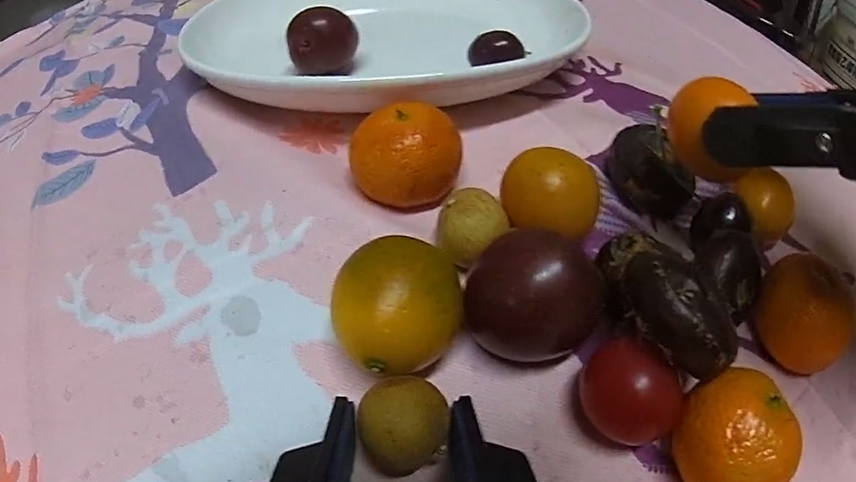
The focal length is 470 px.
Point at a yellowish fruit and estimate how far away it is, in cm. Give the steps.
Location: (396, 296)
Endpoints: (396, 234), (396, 374)
Size in the image = 374 - 234 = 140 px
Physical size ≈ 3.8 cm
Distance from the camera = focal length × physical size / size in the image = 470 × 3.8 / 140 = 12.8 cm
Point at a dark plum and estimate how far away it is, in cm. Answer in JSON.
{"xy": [321, 36], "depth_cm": 20.8}
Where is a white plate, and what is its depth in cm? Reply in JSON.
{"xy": [417, 12], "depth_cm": 29.7}
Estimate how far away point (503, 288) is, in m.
0.121
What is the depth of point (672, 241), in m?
0.172
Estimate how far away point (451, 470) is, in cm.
12.1
